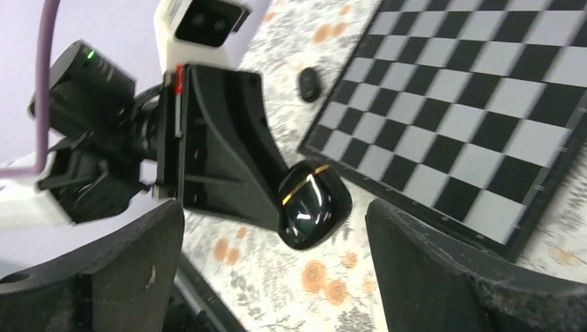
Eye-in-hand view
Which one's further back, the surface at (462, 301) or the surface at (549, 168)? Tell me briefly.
It's the surface at (549, 168).

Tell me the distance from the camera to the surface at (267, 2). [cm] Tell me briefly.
Around 90.6 cm.

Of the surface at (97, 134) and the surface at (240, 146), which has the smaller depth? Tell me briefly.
That would be the surface at (240, 146).

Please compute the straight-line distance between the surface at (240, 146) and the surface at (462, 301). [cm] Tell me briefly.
Around 18.2 cm, point to point.

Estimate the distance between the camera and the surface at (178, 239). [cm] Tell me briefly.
Somewhere near 14.0 cm.

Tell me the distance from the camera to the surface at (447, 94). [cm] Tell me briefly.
40.5 cm.

